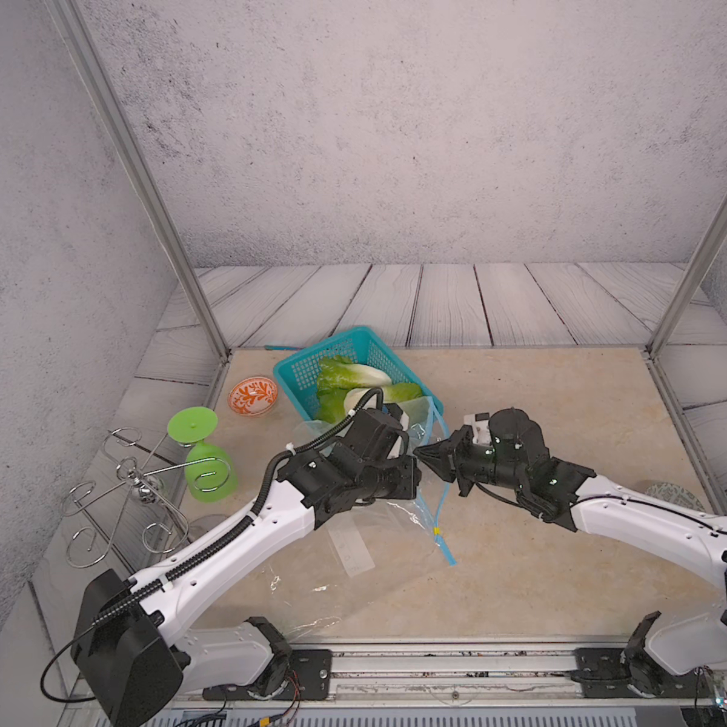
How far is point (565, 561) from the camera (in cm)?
87.2
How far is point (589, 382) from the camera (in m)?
1.161
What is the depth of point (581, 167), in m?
0.914
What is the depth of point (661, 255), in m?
1.064
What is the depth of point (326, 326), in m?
1.219
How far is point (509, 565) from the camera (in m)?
0.870
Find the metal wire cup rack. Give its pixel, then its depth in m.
(143, 482), 0.650 m
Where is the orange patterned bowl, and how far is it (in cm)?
(254, 395), 111.1 cm
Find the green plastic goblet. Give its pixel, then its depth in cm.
(211, 475), 68.0 cm
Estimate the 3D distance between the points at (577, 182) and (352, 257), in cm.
50.9
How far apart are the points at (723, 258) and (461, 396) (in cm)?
65.5
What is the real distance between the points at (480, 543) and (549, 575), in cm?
13.6
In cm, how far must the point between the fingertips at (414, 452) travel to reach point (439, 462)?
7.8
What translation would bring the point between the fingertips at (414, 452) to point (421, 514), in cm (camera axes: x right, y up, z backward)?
1.2, -10.5, 0.3
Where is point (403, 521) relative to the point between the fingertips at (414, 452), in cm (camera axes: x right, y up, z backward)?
-1.8, -11.7, -0.2
